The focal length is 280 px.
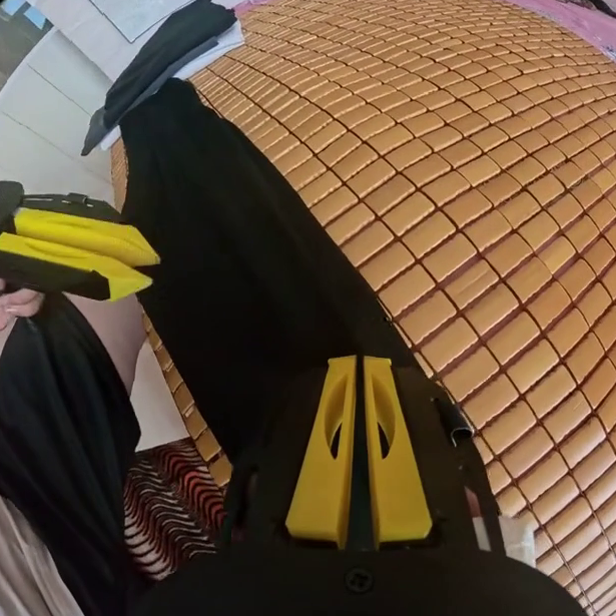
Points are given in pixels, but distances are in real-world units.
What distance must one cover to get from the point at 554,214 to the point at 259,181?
246 millimetres

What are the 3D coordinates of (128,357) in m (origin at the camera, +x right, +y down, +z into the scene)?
(-0.212, 0.048, 0.296)

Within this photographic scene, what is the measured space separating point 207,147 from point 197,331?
0.666 feet

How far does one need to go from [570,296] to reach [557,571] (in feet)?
0.689

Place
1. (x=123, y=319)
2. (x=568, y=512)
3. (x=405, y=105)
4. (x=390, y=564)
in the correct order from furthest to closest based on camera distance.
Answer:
(x=123, y=319)
(x=405, y=105)
(x=568, y=512)
(x=390, y=564)

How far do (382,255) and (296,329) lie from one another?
7.8cm

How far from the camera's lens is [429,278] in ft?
0.579

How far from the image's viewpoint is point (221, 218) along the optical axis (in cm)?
24.2

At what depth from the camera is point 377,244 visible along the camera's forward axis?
0.640 feet

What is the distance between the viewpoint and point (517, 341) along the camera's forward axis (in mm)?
147

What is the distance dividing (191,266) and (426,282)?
193 mm

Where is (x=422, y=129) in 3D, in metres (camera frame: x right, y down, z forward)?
(0.092, -0.162, 0.212)

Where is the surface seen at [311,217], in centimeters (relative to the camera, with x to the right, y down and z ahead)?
(0.1, -7.1, 21.8)

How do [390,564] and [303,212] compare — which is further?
[303,212]

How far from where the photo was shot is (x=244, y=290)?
0.215 meters

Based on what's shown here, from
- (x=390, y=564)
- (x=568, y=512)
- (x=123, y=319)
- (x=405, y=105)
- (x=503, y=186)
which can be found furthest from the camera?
(x=123, y=319)

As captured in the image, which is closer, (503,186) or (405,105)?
(503,186)

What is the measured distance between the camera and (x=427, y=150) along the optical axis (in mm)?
203

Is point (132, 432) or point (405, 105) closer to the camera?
point (405, 105)

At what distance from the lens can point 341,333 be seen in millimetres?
182

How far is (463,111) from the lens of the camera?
207 millimetres

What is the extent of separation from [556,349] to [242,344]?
0.729 feet

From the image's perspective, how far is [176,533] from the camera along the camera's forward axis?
26.0 centimetres
